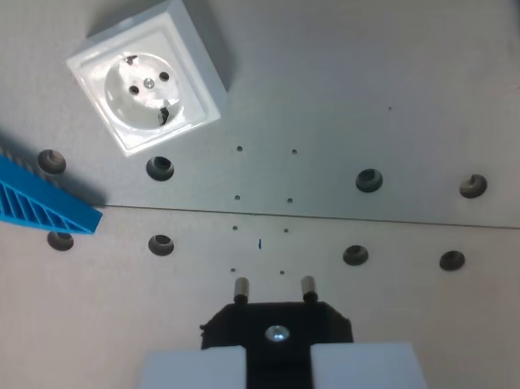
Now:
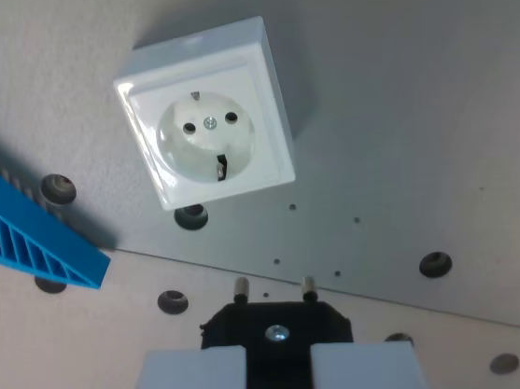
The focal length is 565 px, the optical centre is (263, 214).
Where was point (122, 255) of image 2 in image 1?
[112, 209]
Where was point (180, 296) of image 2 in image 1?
[167, 241]
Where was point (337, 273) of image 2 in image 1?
[289, 200]
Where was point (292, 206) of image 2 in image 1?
[239, 148]
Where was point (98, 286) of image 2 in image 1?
[92, 232]
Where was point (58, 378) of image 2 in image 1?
[81, 324]
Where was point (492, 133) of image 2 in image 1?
[386, 60]
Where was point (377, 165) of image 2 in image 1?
[299, 102]
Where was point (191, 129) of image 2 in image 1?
[136, 90]
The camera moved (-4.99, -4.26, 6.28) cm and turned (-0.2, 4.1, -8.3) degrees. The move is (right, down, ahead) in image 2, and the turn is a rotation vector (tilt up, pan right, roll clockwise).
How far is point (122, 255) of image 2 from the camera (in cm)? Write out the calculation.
In image 1: (112, 209)
Lens distortion: small
Without the rotation = (112, 209) rotated by (0.2, -4.1, 8.3) degrees = (70, 182)
Parallax in y = 182 - 255 = -73 px
Pixels from centre = 182 - 214 = -32 px
Depth = (focal length * move down - pixels from centre * move ahead) / parallax = (565 * (-4.26) - (-32) * 6.28) / (-73) = (-2406.9 - (-200.96)) / (-73) = -2205.94 / (-73) = 30.2 cm
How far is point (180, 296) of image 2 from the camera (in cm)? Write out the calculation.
In image 1: (167, 241)
Lens distortion: small
Without the rotation = (167, 241) rotated by (0.2, -4.1, 8.3) degrees = (122, 222)
Parallax in y = 222 - 296 = -74 px
Pixels from centre = 222 - 214 = 8 px
Depth = (focal length * move down - pixels from centre * move ahead) / parallax = (565 * (-4.26) - 8 * 6.28) / (-74) = (-2406.9 - 50.24) / (-74) = -2457.14 / (-74) = 33.2 cm
